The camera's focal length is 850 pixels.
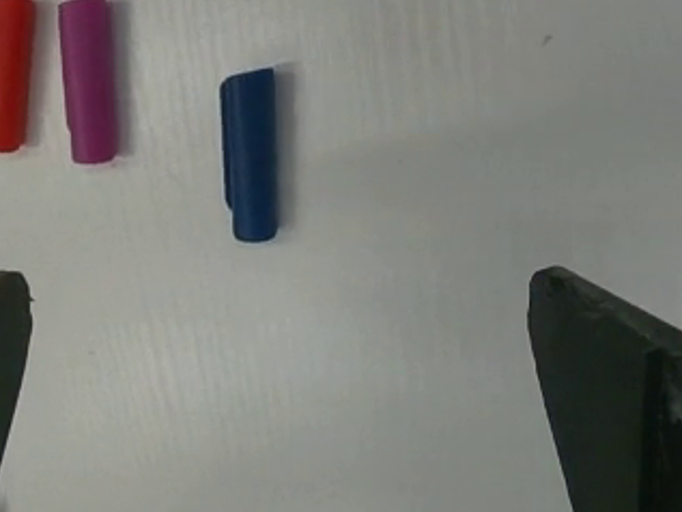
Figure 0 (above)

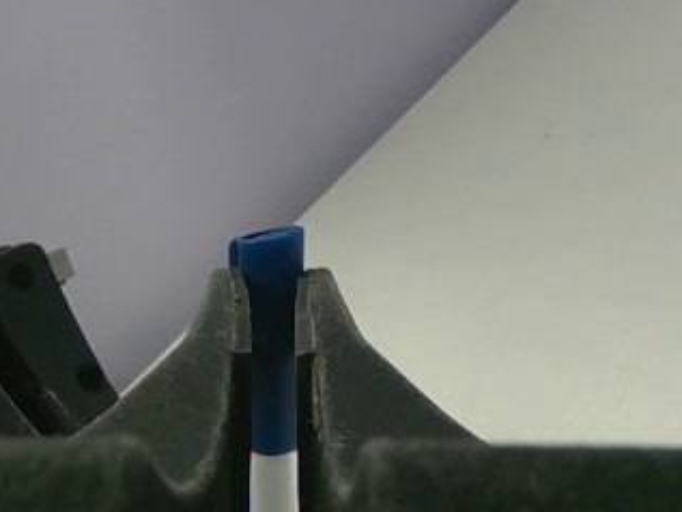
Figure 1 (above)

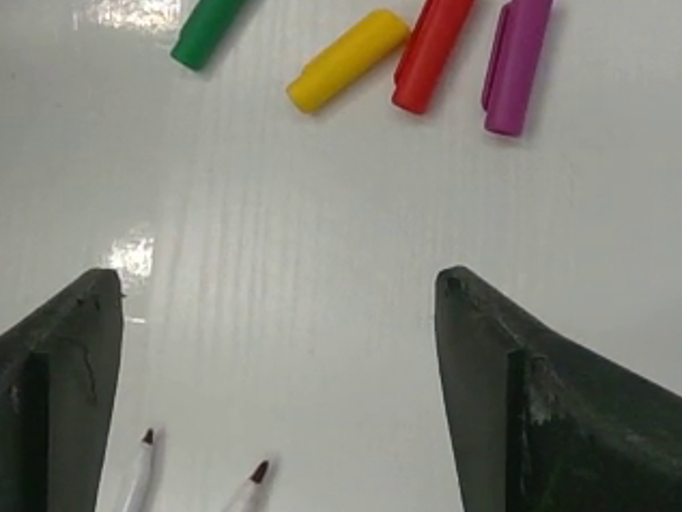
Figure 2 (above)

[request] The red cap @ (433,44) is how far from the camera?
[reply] 0.249m
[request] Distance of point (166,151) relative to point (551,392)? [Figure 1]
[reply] 0.474m
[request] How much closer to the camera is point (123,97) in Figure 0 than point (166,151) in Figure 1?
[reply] 0.599m
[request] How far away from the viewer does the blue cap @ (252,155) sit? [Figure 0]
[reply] 0.198m
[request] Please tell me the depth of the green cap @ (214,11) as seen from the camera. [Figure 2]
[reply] 0.270m
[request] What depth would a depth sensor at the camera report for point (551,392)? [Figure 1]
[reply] 0.476m
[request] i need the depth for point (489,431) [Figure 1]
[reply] 0.483m
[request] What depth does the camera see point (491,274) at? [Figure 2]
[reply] 0.251m
